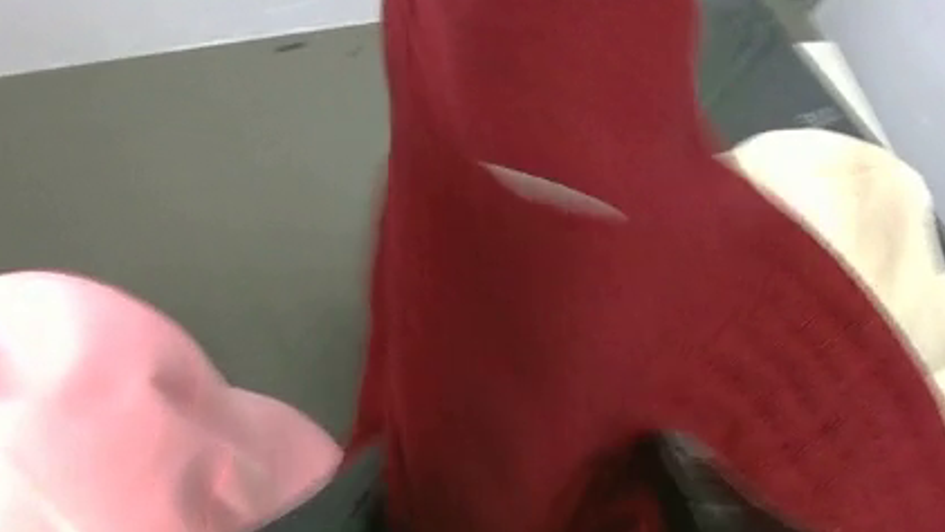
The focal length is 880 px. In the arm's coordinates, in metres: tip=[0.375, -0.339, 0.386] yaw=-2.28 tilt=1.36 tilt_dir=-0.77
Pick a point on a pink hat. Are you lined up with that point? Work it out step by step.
Pink hat: pixel (28, 450)
Where the gripper would land if lowered straight down: (531, 453)
Gap right in the picture ≈ -0.111 m
Gap up in the picture ≈ 0.031 m
Picture right, in the arm's axes = (cos(yaw), sin(yaw)) = (cos(-2.28), sin(-2.28)) = (-0.651, -0.759)
Picture up, in the arm's axes = (-sin(yaw), cos(yaw)) = (0.759, -0.651)
Move = gap right · picture right + gap up · picture up = -0.111 · (-0.651, -0.759) + 0.031 · (0.759, -0.651) = (0.096, 0.064) m
Goal = tip + move = (0.375, -0.339) + (0.096, 0.064) = (0.471, -0.275) m
Length of the move = √(0.096² + 0.064²) = 0.115 m
Lined up (within 0.02 m)? 0.115 ≥ 0.02, so no
